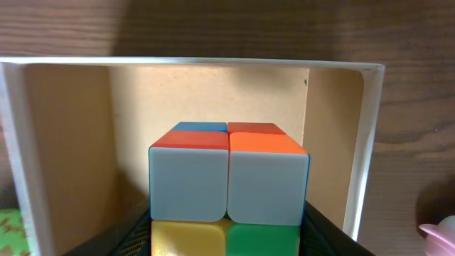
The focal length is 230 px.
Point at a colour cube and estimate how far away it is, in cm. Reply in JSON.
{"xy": [229, 168], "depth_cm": 7.2}
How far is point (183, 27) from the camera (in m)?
0.20
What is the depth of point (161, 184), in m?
0.07
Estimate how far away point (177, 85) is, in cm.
21.2
